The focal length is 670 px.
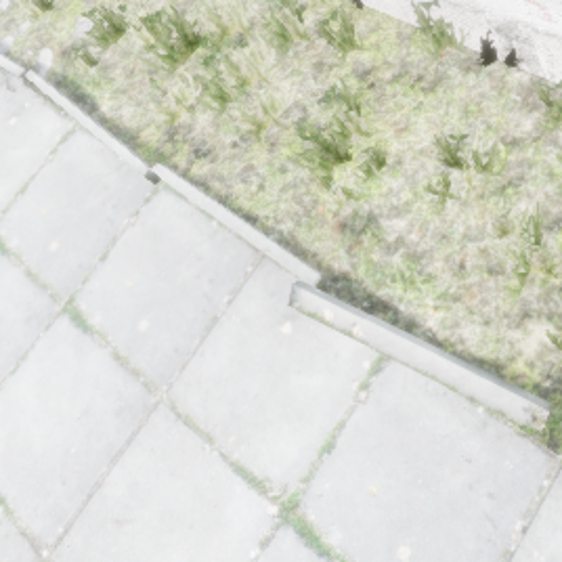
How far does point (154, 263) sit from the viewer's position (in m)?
4.53

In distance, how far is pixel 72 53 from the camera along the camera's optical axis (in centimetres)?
513

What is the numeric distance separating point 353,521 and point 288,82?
2.70 m

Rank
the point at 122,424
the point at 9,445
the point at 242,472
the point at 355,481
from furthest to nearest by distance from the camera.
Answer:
the point at 9,445 > the point at 122,424 > the point at 242,472 > the point at 355,481

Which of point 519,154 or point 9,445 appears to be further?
point 9,445

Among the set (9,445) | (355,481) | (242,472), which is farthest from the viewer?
(9,445)

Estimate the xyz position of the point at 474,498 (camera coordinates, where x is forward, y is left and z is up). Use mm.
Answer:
(3394, -949, -1001)

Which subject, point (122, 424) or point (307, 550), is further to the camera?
point (122, 424)

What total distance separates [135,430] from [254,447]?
2.50ft

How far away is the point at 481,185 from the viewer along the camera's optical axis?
376cm

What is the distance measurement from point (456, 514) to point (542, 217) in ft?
4.90

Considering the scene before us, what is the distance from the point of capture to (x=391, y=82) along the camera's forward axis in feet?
13.7

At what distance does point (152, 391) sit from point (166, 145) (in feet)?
5.40

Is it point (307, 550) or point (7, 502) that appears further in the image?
point (7, 502)

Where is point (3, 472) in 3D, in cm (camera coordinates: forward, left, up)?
(454, 159, -105)

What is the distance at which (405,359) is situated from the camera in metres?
3.60

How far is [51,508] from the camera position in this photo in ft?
14.2

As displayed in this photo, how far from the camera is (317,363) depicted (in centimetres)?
390

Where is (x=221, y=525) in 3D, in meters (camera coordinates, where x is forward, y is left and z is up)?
(3.89, 0.27, -1.21)

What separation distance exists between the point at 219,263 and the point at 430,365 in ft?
4.95

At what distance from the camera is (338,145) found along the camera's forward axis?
12.9 ft

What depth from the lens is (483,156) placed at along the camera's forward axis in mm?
3522

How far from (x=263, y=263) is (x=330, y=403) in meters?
0.94
